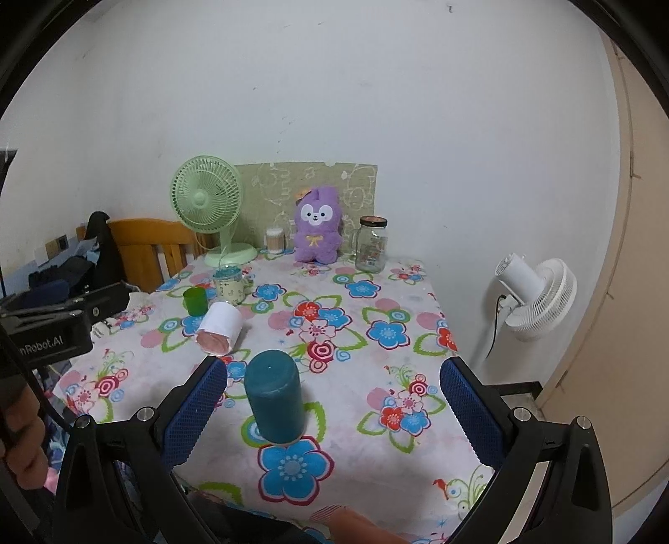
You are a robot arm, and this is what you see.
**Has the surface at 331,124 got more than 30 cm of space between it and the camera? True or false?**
True

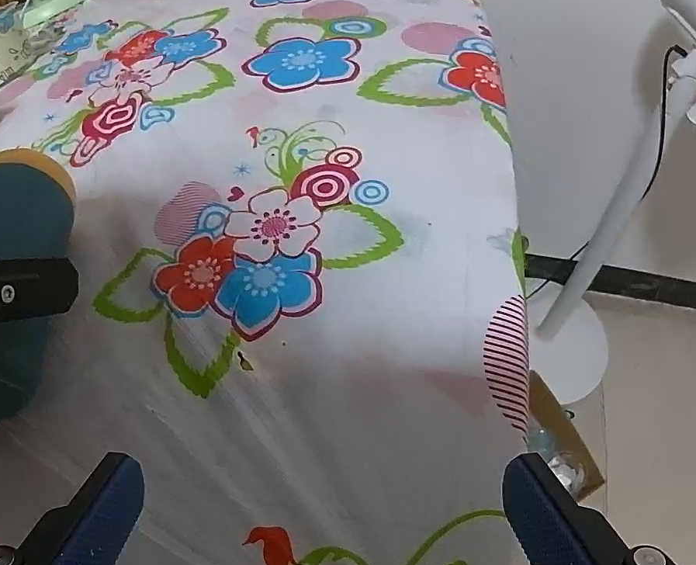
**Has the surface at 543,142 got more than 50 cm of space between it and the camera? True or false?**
True

